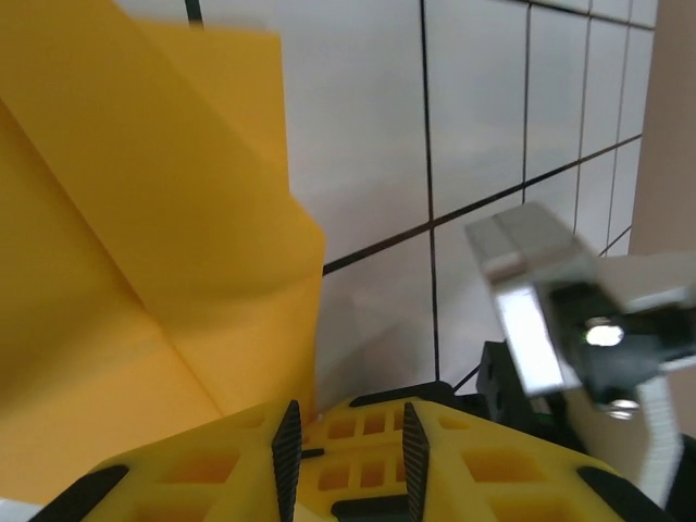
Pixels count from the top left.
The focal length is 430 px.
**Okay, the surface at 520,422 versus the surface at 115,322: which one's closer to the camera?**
That would be the surface at 115,322.

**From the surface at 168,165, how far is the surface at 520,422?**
I get 0.126 m.

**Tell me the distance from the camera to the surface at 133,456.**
Roughly 0.066 m from the viewpoint.

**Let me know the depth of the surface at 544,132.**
The camera is 0.273 m from the surface at 544,132.

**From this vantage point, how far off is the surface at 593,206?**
Looks like 0.372 m.

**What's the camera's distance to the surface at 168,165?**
About 0.108 m.

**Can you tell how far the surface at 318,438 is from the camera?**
The surface at 318,438 sits about 0.149 m away.

